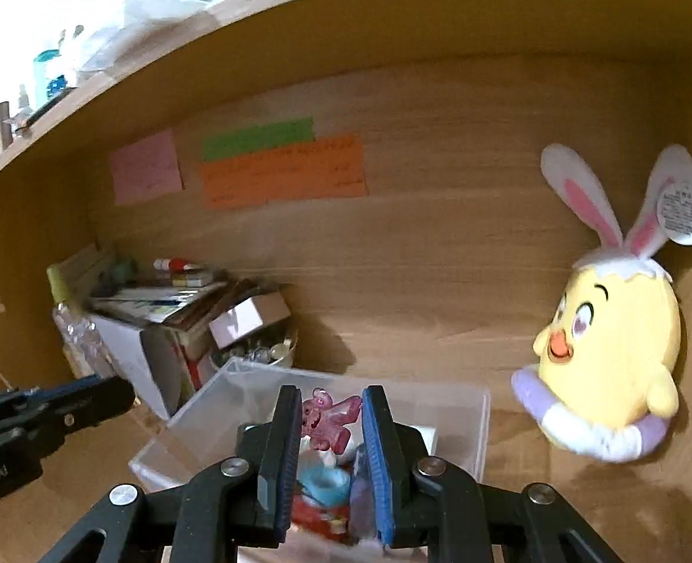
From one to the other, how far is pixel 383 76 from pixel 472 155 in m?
0.116

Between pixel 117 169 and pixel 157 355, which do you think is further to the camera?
pixel 117 169

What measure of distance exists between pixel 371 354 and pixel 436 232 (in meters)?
0.176

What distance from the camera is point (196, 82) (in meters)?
0.234

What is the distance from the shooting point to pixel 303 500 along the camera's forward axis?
0.250 metres

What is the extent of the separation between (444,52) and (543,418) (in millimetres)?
315

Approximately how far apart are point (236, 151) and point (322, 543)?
1.297 feet

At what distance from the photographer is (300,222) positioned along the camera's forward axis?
16.15 inches

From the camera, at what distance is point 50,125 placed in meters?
0.182

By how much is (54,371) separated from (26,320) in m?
0.096

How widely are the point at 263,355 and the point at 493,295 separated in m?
0.266

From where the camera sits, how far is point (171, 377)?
39.2 cm

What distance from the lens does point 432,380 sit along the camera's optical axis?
1.434ft

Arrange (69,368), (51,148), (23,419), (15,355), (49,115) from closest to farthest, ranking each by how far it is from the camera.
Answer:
1. (23,419)
2. (49,115)
3. (51,148)
4. (15,355)
5. (69,368)

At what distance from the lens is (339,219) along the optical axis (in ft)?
1.297

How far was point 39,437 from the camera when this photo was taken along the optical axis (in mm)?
89

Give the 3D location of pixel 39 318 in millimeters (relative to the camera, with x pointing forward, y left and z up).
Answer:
(406, 464, -47)

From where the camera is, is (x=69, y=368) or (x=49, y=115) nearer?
(x=49, y=115)

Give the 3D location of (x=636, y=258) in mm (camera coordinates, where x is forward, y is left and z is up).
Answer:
(225, -235, 24)

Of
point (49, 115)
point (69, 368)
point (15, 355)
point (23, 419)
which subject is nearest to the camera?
point (23, 419)

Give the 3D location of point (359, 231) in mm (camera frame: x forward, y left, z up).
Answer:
(395, -15, 54)

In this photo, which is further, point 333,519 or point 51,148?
point 51,148

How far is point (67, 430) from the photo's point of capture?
111 millimetres
